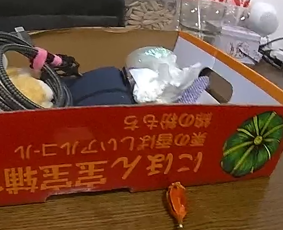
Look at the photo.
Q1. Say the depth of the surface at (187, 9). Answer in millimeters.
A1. 595

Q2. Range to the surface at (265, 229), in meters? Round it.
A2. 0.20

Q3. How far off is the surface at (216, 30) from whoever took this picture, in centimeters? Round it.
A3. 59

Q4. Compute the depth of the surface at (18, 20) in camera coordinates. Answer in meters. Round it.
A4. 0.50

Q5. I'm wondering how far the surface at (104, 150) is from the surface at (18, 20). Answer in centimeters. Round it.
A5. 41

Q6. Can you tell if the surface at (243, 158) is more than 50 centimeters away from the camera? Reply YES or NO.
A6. NO.

